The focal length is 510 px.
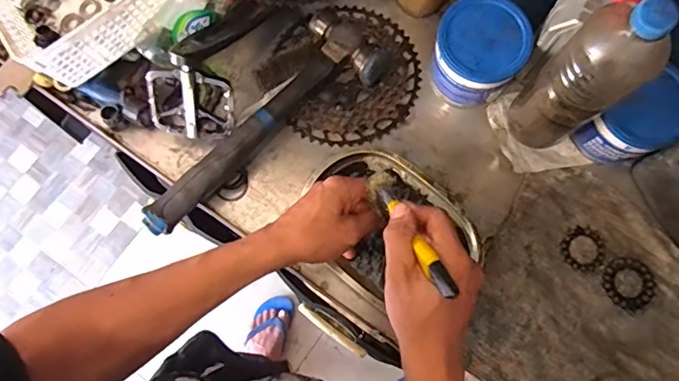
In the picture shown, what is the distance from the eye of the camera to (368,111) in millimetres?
638

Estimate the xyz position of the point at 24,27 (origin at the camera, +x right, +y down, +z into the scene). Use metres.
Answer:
(-0.374, -0.194, 0.619)

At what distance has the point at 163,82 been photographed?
648 mm

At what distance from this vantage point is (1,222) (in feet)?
4.891

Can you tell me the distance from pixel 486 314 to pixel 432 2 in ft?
1.281

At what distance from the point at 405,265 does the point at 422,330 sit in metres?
0.053

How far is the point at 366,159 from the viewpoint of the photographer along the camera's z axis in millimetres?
614

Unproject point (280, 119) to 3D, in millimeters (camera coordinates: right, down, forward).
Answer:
(-71, -86, 622)

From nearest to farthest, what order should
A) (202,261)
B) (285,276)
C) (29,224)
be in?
(202,261), (285,276), (29,224)

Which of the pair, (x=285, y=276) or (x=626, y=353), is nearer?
(x=626, y=353)

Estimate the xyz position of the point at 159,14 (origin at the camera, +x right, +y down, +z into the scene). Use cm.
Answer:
(-20.3, -19.9, 58.3)

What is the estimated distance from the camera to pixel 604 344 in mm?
569

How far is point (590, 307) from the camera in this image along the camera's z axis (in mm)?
581

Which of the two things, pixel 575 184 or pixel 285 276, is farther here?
pixel 285 276

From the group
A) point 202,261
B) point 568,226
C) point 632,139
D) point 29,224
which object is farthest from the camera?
point 29,224

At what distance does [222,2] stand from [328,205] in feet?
1.030

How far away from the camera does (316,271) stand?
600 mm

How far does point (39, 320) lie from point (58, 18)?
41.5 centimetres

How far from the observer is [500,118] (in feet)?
2.096

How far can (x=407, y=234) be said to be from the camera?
426 millimetres

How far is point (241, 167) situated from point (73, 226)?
1.092 meters

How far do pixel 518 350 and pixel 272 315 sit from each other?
89.7 cm

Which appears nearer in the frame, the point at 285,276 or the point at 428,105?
the point at 428,105
